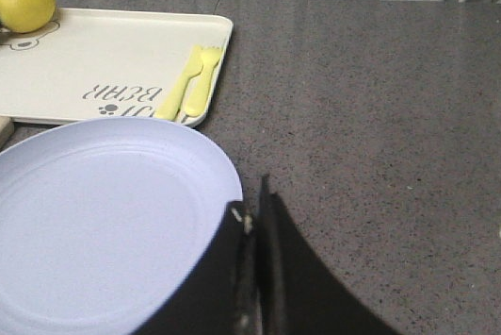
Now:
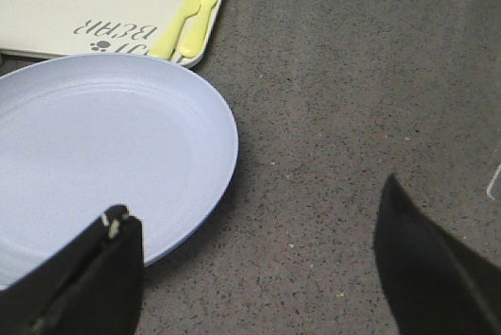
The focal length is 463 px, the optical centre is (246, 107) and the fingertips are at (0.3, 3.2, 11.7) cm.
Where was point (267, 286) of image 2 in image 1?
out of view
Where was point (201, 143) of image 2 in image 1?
[206, 201]
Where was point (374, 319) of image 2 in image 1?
out of view
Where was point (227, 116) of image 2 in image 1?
[231, 173]
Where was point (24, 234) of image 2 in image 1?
[36, 300]
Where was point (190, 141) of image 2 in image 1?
[196, 198]
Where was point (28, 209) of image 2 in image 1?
[40, 274]
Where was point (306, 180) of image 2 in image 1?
[312, 234]
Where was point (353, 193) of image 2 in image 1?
[359, 246]
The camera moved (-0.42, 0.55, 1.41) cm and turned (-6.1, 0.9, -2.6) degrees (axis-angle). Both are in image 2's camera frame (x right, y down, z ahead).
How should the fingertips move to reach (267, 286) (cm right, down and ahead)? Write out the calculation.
Match in image 1: out of view, so can't triangulate
Estimated depth ≈ 29.1 cm
Right of the camera = (x − centre x) × depth / focal length = (267 − 246) × 29.1 / 463 = 1.3 cm
Down from the camera = (y − centre y) × depth / focal length = (286 − 107) × 29.1 / 463 = 11.3 cm
From the fingertips = (right, down, depth) − fingertips = (1.3, 11.3, 29.1) − (0.3, 3.2, 11.7) = (1.0, 8.1, 17.4) cm
Between the fingers? no
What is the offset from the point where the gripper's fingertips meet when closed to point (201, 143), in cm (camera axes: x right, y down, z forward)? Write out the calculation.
Match in image 1: (206, 201)
Lens distortion: small
With the camera's turn undone = (206, 201) rotated by (6.1, -0.9, 2.6) degrees = (196, 149)
Parallax in y = 149 − 143 = 6 px, too small to triangulate
Estimated depth ≈ 36.9 cm
Right of the camera = (x − centre x) × depth / focal length = (201 − 246) × 36.9 / 463 = -3.6 cm
Down from the camera = (y − centre y) × depth / focal length = (143 − 107) × 36.9 / 463 = 2.9 cm
From the fingertips = (right, down, depth) − fingertips = (-3.6, 2.9, 36.9) − (0.3, 3.2, 11.7) = (-3.9, -0.3, 25.2) cm
Between the fingers? no
